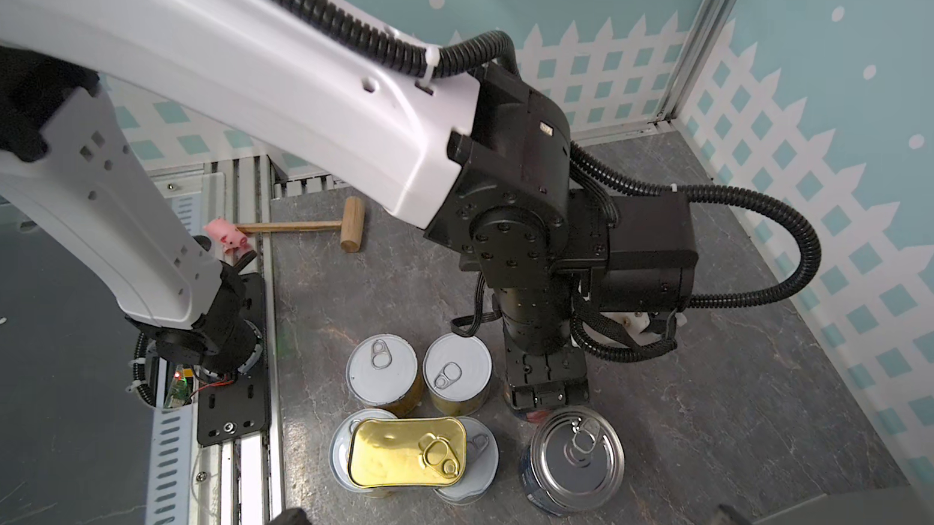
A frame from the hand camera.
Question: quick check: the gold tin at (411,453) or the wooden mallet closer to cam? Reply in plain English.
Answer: Between the gold tin at (411,453) and the wooden mallet, the lens is nearest to the gold tin.

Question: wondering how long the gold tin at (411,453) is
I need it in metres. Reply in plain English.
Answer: The span of the gold tin at (411,453) along its longest direction is 0.099 meters.

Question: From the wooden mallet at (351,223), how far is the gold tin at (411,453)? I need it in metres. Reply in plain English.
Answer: A straight line from the wooden mallet at (351,223) to the gold tin at (411,453) would be 0.336 meters long.

